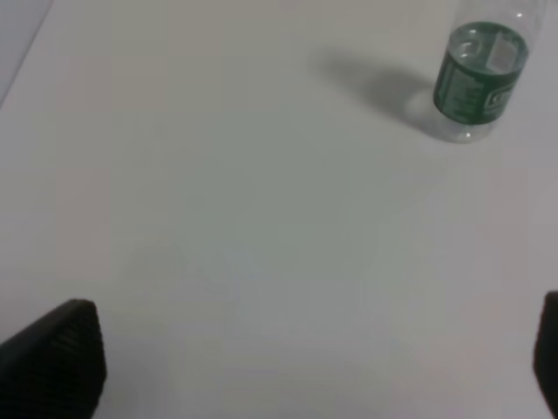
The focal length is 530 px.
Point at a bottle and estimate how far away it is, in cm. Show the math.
Position in the image: (493, 38)
Opposite edges: (446, 54), (519, 77)
Size in the image = √((519 - 446)² + (77 - 54)²) = 77 px
Actual size ≈ 5.5 cm
Depth = focal length · actual size / size in the image = 530 · 5.5 / 77 = 37.9 cm
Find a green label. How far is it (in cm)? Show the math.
Position in the image: (475, 85)
Opposite edges: (463, 123), (496, 23)
Size in the image = √((496 - 463)² + (123 - 23)²) = 105 px
Actual size ≈ 8.1 cm
Depth = focal length · actual size / size in the image = 530 · 8.1 / 105 = 40.9 cm
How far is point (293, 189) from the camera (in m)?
0.424
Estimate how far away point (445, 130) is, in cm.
44.4
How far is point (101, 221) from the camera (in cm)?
40.8
